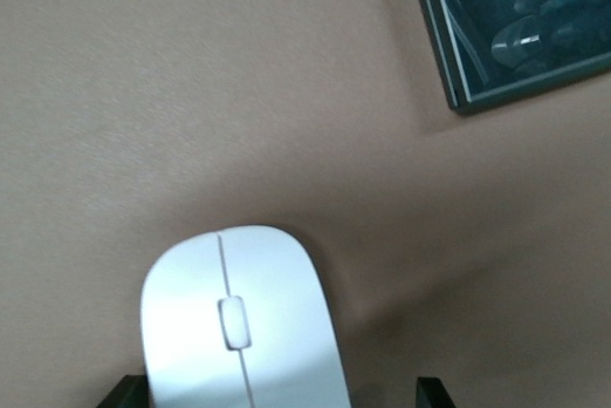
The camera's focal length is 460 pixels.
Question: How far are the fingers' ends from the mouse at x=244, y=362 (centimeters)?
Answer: 4 cm.

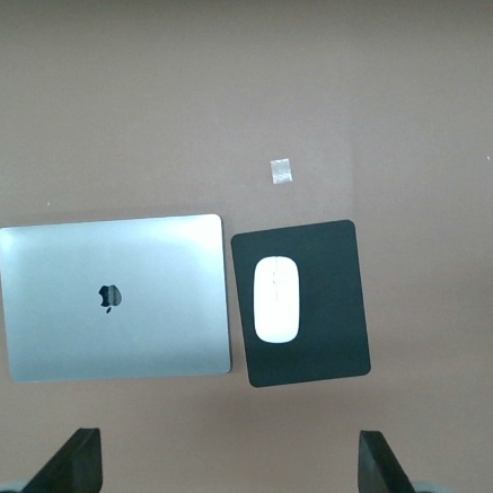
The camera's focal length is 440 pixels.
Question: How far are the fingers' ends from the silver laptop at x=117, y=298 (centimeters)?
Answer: 45 cm.

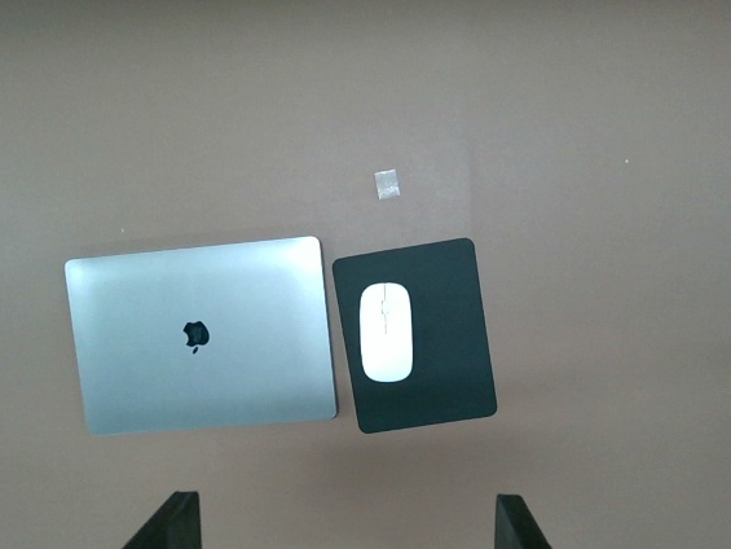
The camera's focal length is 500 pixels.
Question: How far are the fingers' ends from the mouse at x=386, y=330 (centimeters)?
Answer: 40 cm.

